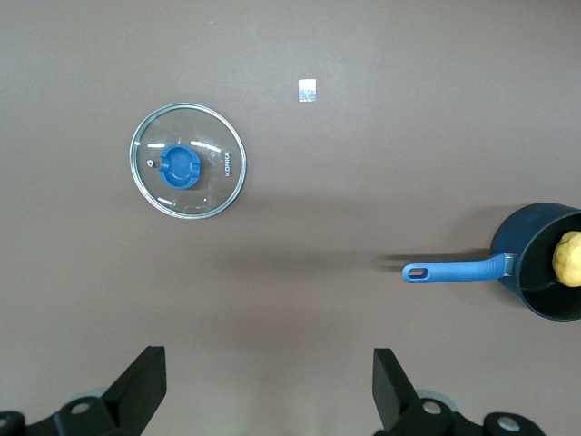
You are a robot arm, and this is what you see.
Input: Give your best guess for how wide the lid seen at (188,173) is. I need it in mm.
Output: roughly 169 mm
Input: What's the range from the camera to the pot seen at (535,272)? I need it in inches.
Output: That's 22 in.
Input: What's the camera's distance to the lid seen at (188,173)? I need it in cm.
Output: The depth is 49 cm.
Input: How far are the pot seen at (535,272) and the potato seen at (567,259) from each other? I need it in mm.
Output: About 56 mm apart.
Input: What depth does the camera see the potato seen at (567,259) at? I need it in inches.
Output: The potato seen at (567,259) sits about 20 in away.
